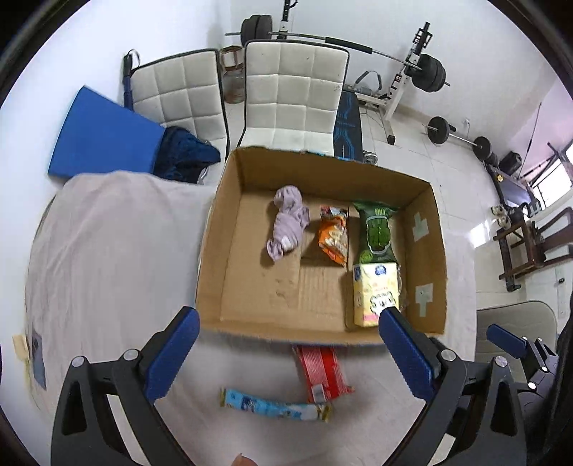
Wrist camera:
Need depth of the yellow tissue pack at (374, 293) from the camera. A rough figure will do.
approx. 12 inches

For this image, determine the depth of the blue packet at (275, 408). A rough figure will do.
approx. 10 inches

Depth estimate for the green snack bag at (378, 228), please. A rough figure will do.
approx. 13 inches

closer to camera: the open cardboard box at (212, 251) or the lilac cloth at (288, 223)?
the open cardboard box

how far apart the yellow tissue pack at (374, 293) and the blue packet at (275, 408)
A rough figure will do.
approx. 9 inches

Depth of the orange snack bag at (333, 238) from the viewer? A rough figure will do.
approx. 13 inches

